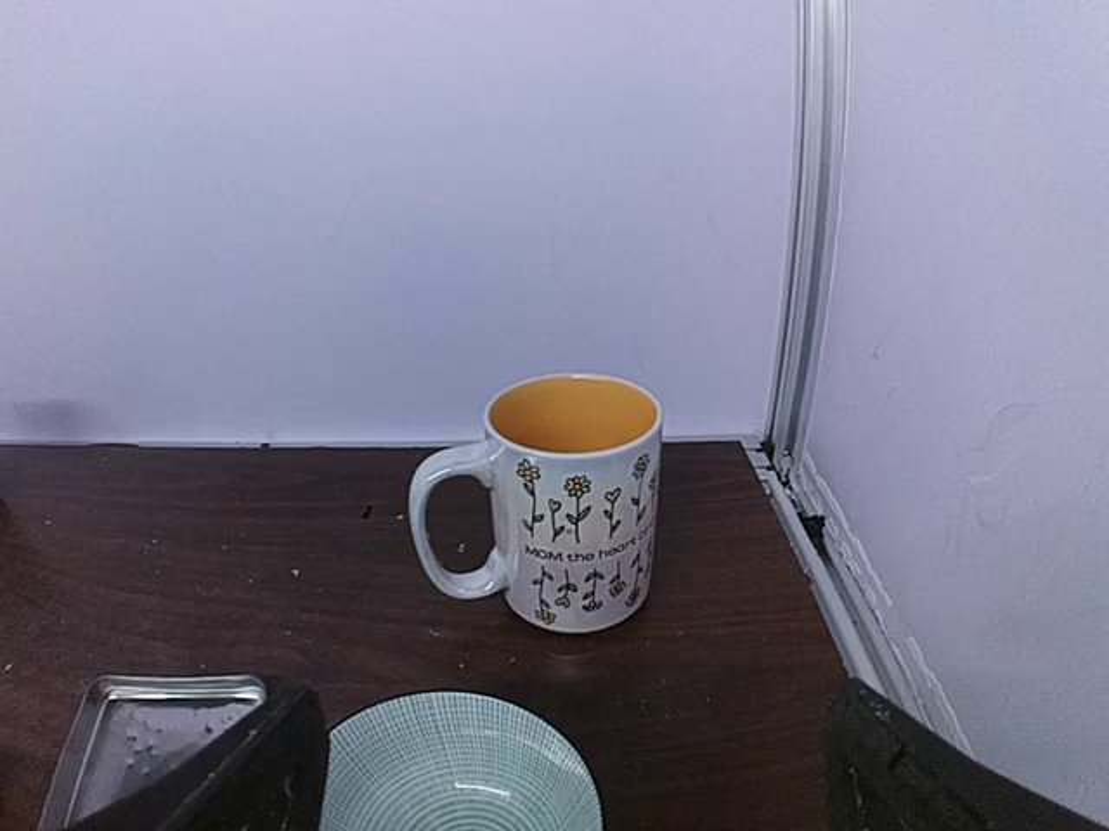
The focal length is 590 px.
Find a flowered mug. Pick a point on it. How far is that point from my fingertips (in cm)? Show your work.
Where the fingertips would meet: at (572, 726), depth ≈ 9.2 cm
Flowered mug: at (581, 504), depth ≈ 25.9 cm
Ahead = object depth - fingertip depth = 25.9 - 9.2 = 16.7 cm
Right of the fingertips ≈ 0.6 cm
Down from the fingertips ≈ -1.3 cm
Distance = √(ahead² + right² + down²) = √(16.7² + 0.6² + (-1.3)²) = 16.8 cm
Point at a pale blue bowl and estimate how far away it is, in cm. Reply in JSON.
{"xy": [460, 769], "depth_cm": 20.4}
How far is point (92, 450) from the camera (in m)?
0.48
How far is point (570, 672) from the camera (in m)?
0.28
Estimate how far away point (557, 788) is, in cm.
18.5
